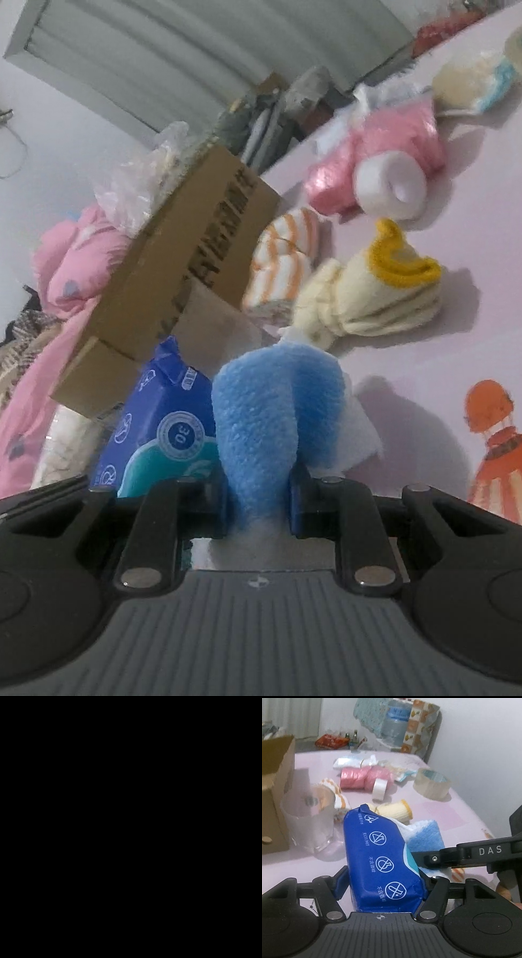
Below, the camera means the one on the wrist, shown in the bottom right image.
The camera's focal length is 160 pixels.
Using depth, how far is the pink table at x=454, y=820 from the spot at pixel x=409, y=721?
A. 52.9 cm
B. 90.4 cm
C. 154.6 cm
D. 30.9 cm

B

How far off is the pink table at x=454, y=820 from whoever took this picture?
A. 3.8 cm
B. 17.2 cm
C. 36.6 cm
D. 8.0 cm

C

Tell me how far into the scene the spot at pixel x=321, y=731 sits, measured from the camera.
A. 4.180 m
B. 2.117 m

B

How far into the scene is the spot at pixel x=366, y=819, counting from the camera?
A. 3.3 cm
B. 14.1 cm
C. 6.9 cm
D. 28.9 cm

B

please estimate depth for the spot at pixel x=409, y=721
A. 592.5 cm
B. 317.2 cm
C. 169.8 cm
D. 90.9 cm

D

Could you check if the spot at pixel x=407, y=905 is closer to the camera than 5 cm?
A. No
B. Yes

A

